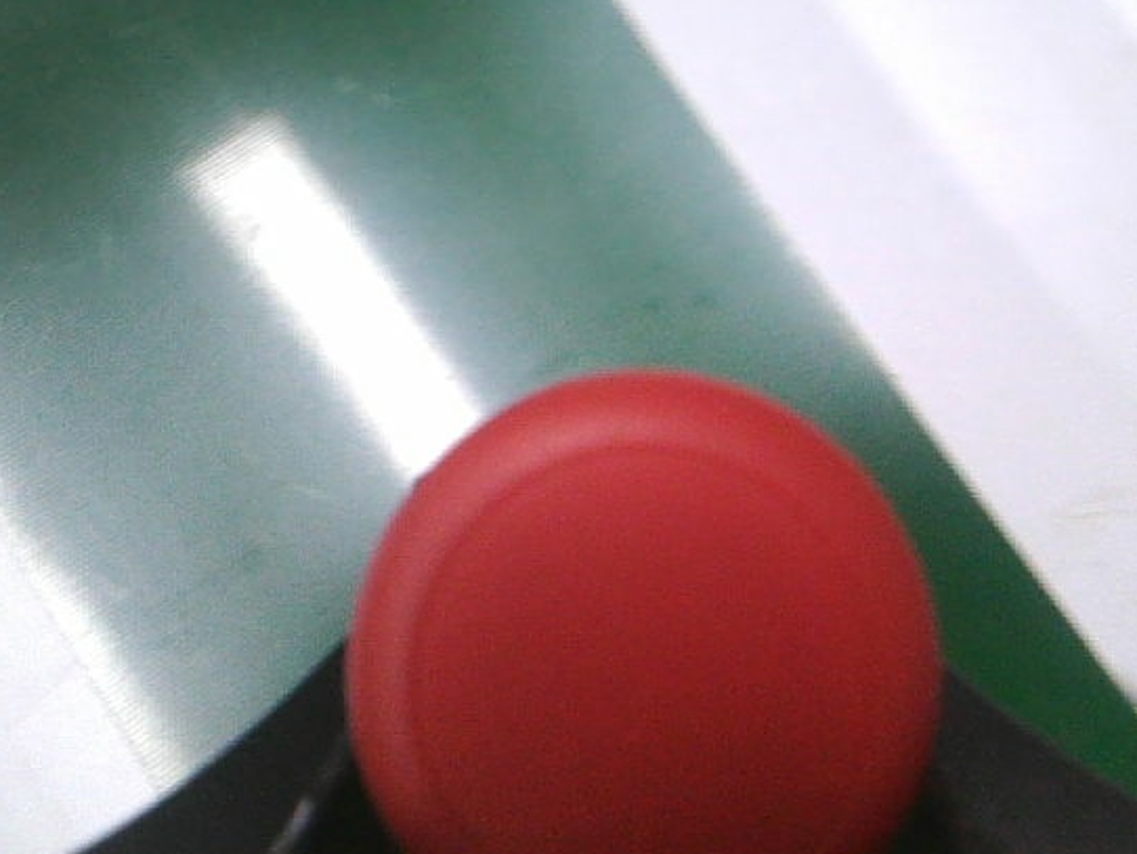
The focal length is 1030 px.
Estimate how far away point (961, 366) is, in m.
0.275
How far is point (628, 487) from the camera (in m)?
0.068
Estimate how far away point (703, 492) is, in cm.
6.8
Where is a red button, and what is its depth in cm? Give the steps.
Location: (642, 655)
Edge pixels: (353, 628), (934, 628)
Size in the image = 934 − 353 = 581 px
True size ≈ 4.0 cm
Distance = focal length × true size ÷ size in the image = 1030 × 4.0 ÷ 581 = 7.1 cm
